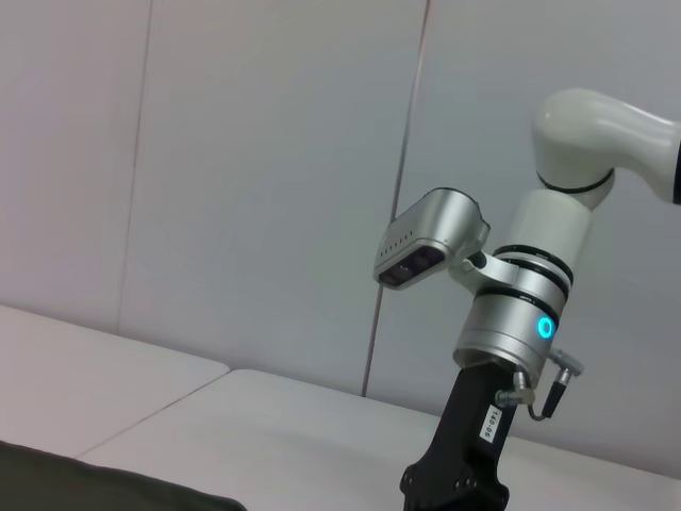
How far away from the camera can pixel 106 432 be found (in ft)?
2.127

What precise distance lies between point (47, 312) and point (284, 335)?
38.6cm

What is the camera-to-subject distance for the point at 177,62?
89.3cm

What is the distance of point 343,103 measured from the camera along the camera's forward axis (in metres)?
0.832

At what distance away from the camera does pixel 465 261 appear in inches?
18.81

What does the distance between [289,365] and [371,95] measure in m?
0.378

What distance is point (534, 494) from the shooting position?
656 mm

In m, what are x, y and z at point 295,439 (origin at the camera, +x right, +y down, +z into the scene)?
(-0.041, 0.192, 0.697)

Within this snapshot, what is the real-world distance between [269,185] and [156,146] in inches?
7.00

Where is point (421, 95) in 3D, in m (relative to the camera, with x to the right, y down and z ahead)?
(0.109, -0.203, 0.802)

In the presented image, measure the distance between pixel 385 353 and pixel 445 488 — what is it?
1.396 ft

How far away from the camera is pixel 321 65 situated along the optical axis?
83.4 cm

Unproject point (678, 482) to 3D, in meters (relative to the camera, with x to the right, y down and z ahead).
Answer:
(0.391, 0.253, 0.740)

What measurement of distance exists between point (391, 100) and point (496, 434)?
490 mm

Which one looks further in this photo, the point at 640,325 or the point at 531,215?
the point at 640,325

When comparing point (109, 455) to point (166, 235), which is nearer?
point (109, 455)

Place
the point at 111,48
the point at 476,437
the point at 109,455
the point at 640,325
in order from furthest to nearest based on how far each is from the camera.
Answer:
the point at 111,48
the point at 640,325
the point at 109,455
the point at 476,437

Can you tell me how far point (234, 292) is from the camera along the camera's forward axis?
90.9cm

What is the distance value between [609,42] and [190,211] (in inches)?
22.39

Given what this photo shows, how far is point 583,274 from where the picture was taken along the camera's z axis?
2.549 ft

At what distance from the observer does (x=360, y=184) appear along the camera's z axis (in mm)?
838

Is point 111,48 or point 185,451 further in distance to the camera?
point 111,48

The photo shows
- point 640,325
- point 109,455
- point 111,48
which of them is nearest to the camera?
point 109,455
